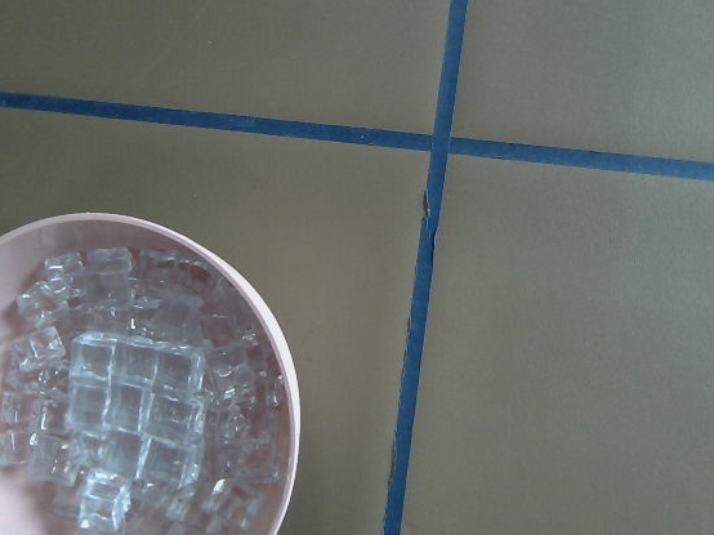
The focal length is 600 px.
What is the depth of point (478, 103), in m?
0.36
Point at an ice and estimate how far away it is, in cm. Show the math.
Position in the image: (35, 351)
Edges: (14, 362), (60, 339)
Size in pixels = sqrt((60 - 14)^2 + (362 - 339)^2) = 51 px
Actual size ≈ 2.9 cm
Distance = focal length * actual size / size in pixels = 600 * 2.9 / 51 = 34.1 cm
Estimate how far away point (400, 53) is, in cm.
36.4
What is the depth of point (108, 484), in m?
0.32
